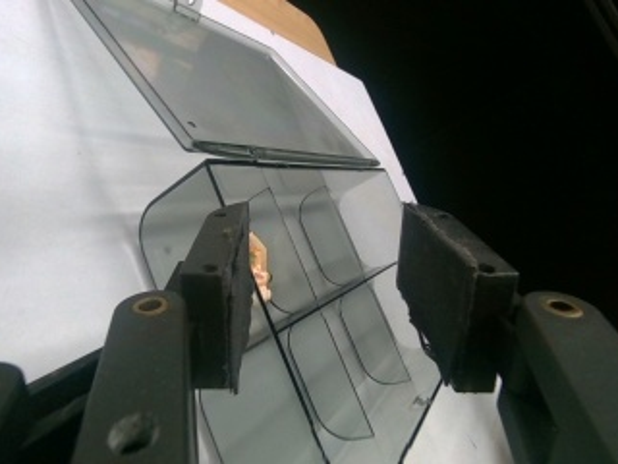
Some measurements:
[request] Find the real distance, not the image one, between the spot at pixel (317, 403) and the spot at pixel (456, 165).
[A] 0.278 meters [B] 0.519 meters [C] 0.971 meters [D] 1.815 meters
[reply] [C]
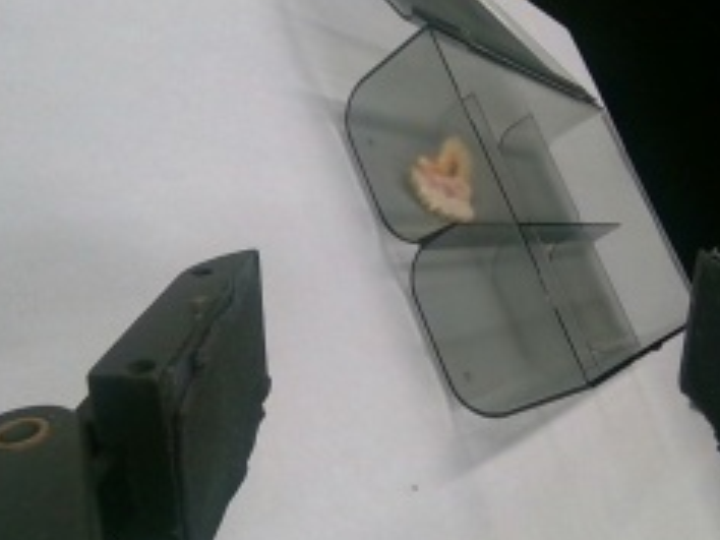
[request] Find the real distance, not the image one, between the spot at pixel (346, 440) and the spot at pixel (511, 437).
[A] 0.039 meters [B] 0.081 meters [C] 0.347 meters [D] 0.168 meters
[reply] [B]
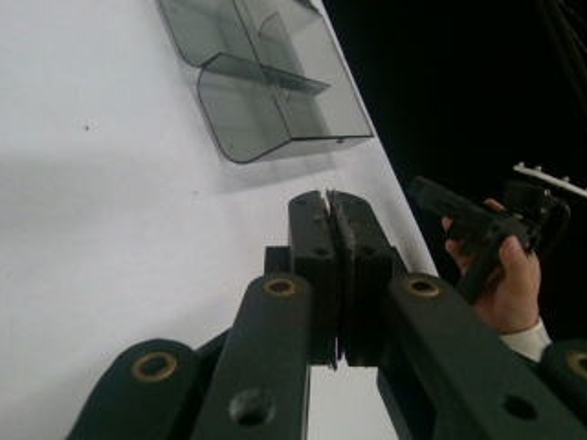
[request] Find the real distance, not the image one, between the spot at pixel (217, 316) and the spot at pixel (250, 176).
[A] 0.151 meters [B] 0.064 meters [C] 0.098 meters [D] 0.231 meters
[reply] [C]
